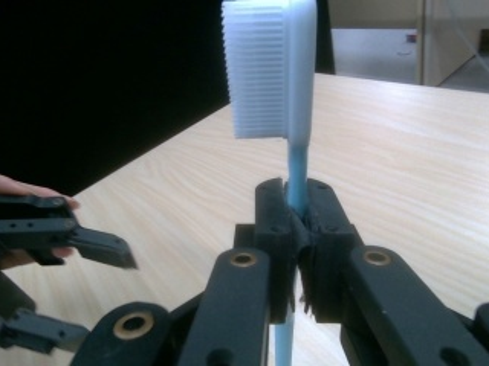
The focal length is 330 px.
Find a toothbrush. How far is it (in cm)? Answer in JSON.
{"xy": [269, 26], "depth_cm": 7.3}
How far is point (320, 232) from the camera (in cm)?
7.7
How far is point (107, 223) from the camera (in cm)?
40.8
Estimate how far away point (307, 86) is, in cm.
7.6
